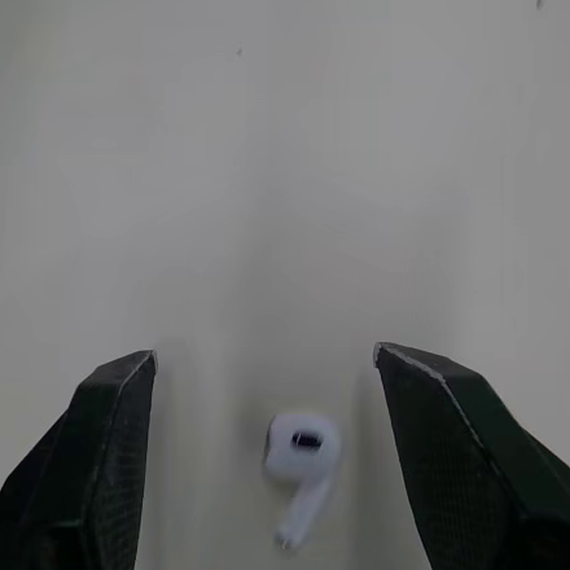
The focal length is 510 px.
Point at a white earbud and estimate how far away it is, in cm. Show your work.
Location: (305, 441)
Edge pixels: (293, 548), (307, 414)
Span in the image = sqrt((307 - 293)^2 + (548 - 414)^2) = 135 px
Physical span ≈ 2.8 cm
Distance from the camera = focal length * physical span / span in the image = 510 * 2.8 / 135 = 10.6 cm
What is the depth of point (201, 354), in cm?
11.3
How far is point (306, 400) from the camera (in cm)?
11.0
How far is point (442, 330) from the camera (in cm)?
11.2
